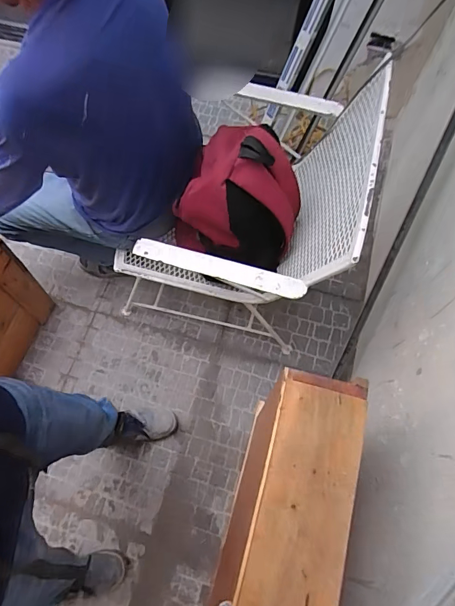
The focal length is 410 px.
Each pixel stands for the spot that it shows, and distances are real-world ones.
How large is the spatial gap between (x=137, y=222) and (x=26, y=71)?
1.297ft

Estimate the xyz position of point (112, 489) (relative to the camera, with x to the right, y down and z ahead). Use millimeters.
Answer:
(-340, 549, 1173)

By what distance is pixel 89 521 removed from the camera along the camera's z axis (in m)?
1.146

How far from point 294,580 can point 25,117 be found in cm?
85.0

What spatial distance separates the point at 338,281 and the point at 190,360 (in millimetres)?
581

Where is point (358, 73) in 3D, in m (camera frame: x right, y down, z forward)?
(0.485, -0.860, 1.581)

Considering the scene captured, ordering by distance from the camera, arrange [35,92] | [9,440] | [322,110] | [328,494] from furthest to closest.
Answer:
[322,110] > [35,92] > [328,494] > [9,440]

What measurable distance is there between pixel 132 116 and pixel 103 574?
43.84 inches

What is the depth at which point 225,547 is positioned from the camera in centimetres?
113.2

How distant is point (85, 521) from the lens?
1.145 metres

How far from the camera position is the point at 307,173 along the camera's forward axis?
119.2cm

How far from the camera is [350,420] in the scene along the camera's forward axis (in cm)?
68.9

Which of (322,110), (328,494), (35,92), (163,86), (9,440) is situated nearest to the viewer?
(9,440)

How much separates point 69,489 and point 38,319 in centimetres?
55.9

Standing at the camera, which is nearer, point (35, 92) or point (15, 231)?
point (35, 92)

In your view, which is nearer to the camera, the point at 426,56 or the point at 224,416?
the point at 224,416

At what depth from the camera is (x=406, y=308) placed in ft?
3.432

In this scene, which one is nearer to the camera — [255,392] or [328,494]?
[328,494]

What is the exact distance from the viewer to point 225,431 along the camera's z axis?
4.139ft

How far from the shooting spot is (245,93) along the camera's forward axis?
3.614ft

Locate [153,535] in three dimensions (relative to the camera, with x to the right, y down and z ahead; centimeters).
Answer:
(-21.1, 65.8, 113.3)

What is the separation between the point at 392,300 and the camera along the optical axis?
110.9cm

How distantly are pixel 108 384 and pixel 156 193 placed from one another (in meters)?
0.669
